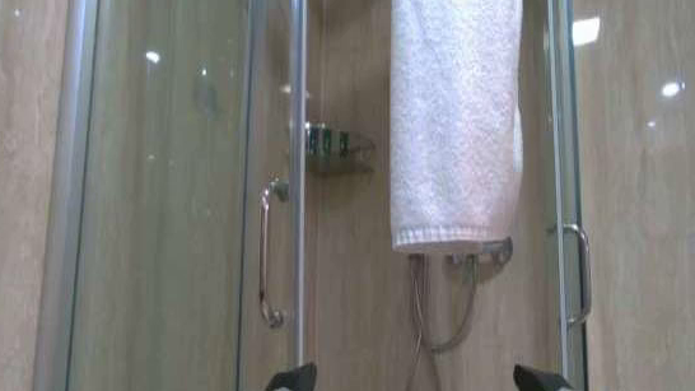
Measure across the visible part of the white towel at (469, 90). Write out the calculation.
Actual size ≈ 15.5 cm
Edge pixels: (391, 90), (517, 90)
Apparent size = 517 - 391 = 126 px
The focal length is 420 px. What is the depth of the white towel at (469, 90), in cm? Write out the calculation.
Depth = focal length × actual size / apparent size = 420 × 15.5 / 126 = 51.7 cm
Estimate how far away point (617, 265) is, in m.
1.105
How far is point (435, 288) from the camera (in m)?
1.283
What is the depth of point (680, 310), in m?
1.041
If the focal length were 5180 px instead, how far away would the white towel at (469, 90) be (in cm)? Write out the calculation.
Depth = focal length × actual size / apparent size = 5180 × 15.5 / 126 = 637.2 cm
